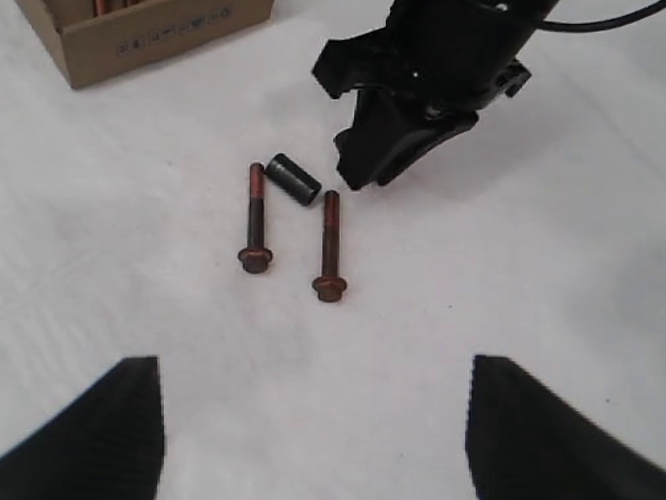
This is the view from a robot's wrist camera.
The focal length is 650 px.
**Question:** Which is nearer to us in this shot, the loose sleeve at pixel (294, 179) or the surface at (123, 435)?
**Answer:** surface at (123, 435)

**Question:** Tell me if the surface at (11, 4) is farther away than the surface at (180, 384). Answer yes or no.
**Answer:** yes

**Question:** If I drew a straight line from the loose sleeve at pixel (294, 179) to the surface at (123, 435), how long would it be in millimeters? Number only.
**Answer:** 297

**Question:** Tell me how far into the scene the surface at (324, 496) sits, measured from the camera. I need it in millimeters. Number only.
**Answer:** 332

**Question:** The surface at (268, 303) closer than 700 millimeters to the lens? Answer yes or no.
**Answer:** yes

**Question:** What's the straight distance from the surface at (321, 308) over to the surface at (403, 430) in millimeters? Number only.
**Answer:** 79

